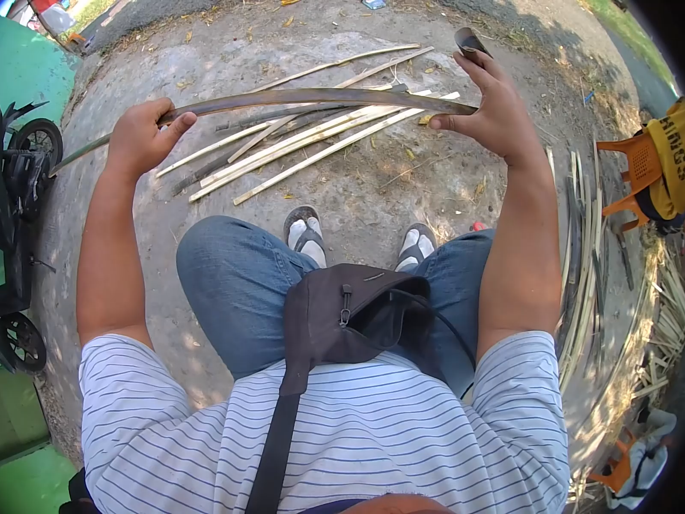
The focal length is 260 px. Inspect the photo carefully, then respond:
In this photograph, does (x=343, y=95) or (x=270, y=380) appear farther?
(x=343, y=95)

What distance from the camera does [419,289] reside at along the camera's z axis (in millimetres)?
358

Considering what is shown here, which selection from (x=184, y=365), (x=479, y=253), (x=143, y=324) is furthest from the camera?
(x=184, y=365)

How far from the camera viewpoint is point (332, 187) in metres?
0.742

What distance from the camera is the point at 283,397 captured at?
214 millimetres

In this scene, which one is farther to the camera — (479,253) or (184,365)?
(184,365)

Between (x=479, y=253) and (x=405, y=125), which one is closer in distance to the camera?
(x=479, y=253)

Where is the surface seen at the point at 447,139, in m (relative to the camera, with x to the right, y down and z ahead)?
(0.352, -0.383, 0.756)

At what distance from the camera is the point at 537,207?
0.232 m

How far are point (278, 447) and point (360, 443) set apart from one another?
0.076 meters

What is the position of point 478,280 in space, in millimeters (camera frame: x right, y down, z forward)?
(187, 31, 327)

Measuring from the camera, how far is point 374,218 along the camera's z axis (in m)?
0.734

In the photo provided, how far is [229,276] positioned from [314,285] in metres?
0.118

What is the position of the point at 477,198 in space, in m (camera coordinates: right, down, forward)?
(0.423, -0.181, 0.733)

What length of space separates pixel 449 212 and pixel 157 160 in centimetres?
74.0

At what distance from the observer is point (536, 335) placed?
237mm

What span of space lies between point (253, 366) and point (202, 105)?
924mm

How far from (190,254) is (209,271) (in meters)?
0.038

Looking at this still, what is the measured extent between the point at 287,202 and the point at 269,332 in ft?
1.532

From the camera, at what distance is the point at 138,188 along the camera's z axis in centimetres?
71.6

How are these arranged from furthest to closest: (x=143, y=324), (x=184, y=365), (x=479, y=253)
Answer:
1. (x=184, y=365)
2. (x=479, y=253)
3. (x=143, y=324)

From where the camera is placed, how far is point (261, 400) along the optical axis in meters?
0.237

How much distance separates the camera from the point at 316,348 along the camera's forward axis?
0.852 ft
